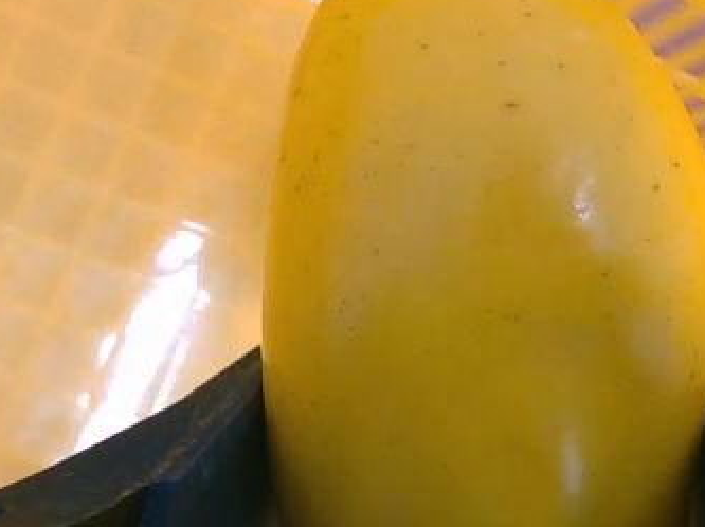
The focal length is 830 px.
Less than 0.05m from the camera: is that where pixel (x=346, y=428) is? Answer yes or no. No
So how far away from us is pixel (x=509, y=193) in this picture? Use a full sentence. The distance from the camera to pixel (x=509, y=193) is 0.093m.
